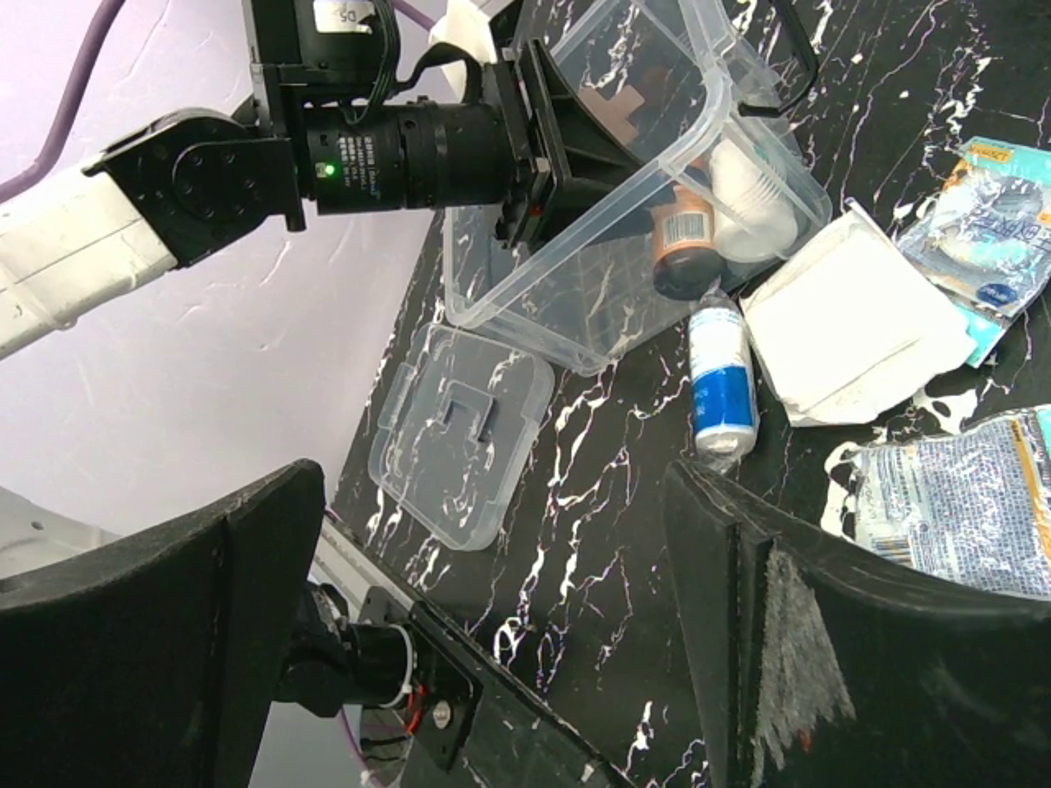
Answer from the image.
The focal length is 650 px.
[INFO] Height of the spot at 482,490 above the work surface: 0.00 m
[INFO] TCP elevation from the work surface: 0.23 m
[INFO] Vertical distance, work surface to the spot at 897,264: 0.02 m
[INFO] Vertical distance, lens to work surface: 0.32 m
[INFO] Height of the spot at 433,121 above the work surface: 0.20 m
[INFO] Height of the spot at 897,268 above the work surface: 0.02 m
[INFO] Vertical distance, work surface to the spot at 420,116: 0.20 m
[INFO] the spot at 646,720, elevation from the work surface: 0.00 m
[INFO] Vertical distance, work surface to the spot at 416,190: 0.19 m
